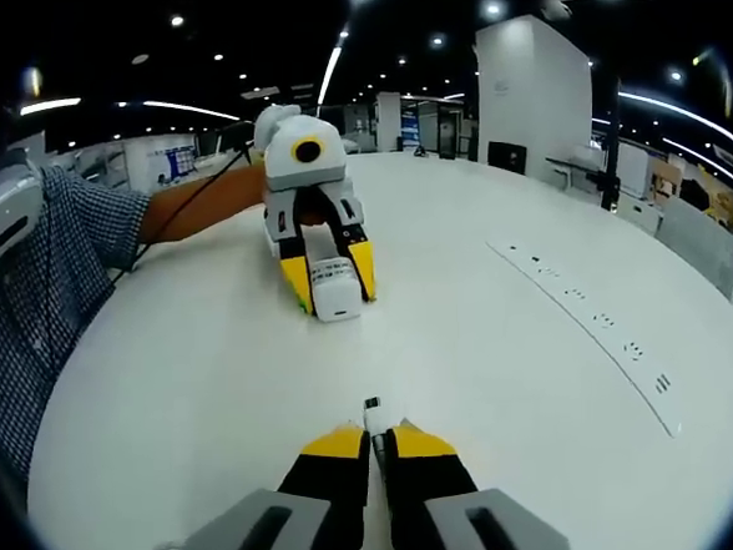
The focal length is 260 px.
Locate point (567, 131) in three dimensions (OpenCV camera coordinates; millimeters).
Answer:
(2019, -1540, 1800)

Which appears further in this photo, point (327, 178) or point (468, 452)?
point (327, 178)

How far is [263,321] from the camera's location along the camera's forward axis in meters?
0.211

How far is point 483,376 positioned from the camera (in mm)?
148

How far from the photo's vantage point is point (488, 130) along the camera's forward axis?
2.607 metres

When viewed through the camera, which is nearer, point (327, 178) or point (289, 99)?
point (327, 178)

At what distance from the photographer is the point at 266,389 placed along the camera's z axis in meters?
0.150

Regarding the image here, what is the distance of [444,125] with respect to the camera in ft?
17.943

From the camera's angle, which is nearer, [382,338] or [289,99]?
[382,338]

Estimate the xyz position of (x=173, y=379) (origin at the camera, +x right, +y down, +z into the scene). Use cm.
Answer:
(-15.3, 7.8, 15.3)

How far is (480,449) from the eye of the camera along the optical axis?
0.105 meters

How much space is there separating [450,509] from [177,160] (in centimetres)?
811.5

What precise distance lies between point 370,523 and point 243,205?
0.388 m

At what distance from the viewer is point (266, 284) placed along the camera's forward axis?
263mm

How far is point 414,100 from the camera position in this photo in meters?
5.689

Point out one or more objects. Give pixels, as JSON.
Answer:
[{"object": "Type-C cable", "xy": [372, 409]}]

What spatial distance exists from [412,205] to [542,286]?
0.299 m

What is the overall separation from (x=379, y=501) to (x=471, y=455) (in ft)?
0.172
